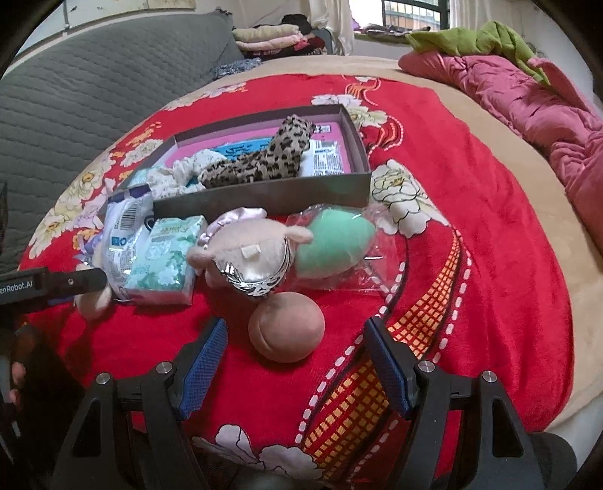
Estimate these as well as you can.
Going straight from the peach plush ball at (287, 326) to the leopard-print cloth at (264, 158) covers twelve centimetres.
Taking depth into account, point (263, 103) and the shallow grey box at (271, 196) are thirty-eight centimetres apart.
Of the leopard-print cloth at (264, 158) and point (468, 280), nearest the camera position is point (468, 280).
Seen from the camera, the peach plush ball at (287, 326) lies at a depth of ten centimetres.
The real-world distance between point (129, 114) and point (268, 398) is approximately ninety-seven centimetres.
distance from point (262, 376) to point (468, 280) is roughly thirteen centimetres
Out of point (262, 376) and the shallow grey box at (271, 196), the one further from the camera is the shallow grey box at (271, 196).
